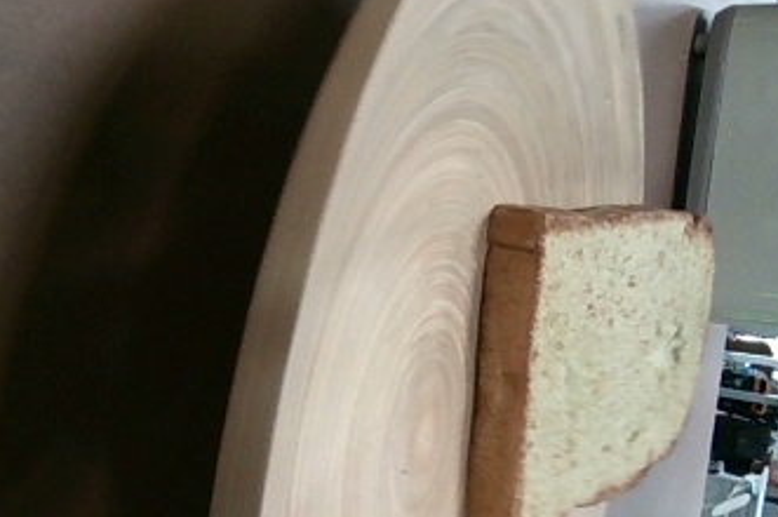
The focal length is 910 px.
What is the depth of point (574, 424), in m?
0.304
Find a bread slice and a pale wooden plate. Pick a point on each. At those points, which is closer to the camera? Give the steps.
Bread slice: pixel (593, 292), depth ≈ 29.3 cm
Pale wooden plate: pixel (483, 88), depth ≈ 23.6 cm
Comparison: 23.6 < 29.3
Closer to the camera: pale wooden plate
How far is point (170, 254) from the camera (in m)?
0.170
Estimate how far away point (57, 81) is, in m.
0.141
